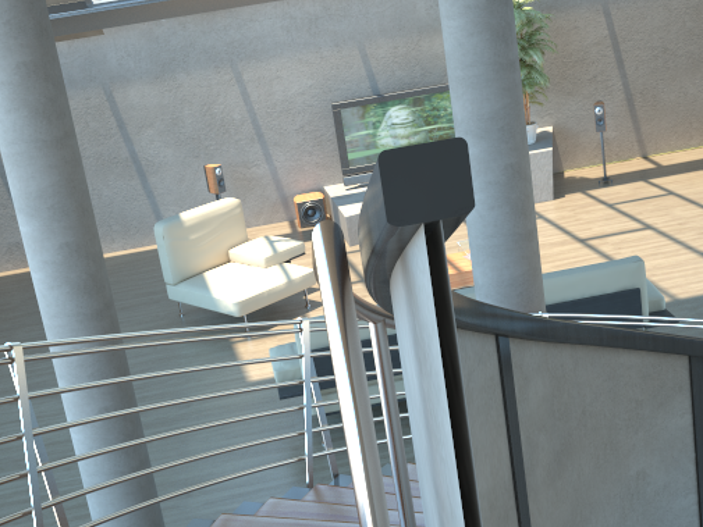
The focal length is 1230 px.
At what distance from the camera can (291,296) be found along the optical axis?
1242 centimetres

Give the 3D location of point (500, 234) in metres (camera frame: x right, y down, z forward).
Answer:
(0.80, -0.16, 6.58)

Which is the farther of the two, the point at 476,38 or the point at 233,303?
the point at 233,303

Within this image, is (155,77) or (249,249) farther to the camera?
(155,77)

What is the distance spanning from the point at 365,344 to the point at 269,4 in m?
6.69

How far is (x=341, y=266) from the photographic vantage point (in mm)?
1588

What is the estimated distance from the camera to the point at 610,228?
42.5 ft

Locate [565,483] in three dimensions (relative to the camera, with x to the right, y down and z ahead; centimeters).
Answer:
(78, 80, 443)

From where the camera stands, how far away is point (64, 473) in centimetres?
929

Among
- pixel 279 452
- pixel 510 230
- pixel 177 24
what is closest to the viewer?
pixel 510 230

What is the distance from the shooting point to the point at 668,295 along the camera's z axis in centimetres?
1088

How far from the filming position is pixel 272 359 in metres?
5.10

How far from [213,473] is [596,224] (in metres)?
5.93

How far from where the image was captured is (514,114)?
21.1 feet

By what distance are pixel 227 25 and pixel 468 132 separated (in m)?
8.51

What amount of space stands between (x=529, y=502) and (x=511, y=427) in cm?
37

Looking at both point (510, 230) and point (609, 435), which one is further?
point (510, 230)

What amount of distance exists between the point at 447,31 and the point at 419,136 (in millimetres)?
8364

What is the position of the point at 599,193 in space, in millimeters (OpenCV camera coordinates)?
(2883, -809, 14292)

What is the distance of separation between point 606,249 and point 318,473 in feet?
16.1

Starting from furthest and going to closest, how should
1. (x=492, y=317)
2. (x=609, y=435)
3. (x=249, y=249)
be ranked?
(x=249, y=249), (x=609, y=435), (x=492, y=317)

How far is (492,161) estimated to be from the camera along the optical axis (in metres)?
6.46

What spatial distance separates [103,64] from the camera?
47.2ft
